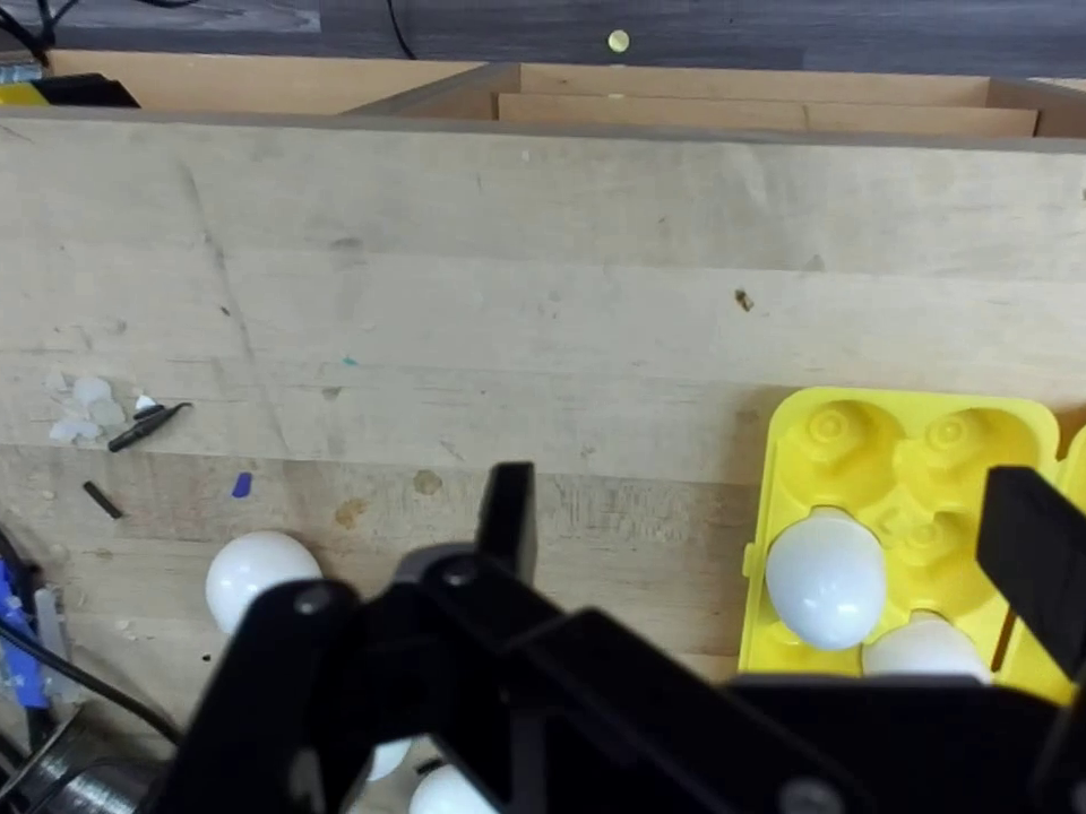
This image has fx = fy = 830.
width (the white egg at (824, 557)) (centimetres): 5
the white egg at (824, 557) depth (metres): 0.30
